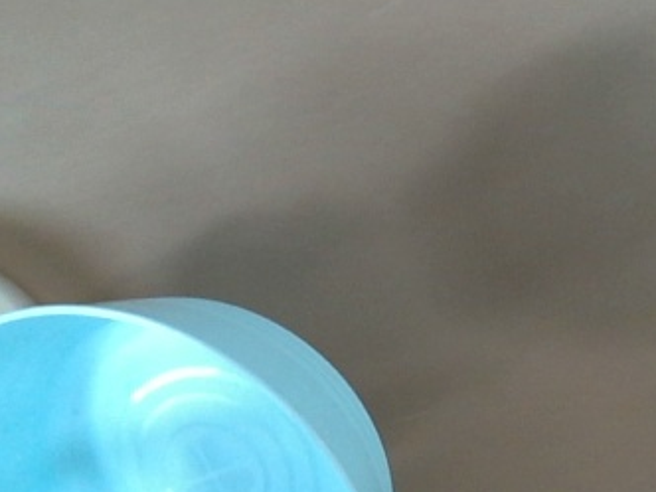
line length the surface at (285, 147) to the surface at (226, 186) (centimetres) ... 3.2
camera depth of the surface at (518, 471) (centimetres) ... 33.7
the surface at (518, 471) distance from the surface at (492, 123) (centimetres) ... 15.9
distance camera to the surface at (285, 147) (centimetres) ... 31.7
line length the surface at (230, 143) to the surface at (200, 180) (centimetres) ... 2.2
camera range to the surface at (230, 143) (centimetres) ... 32.3
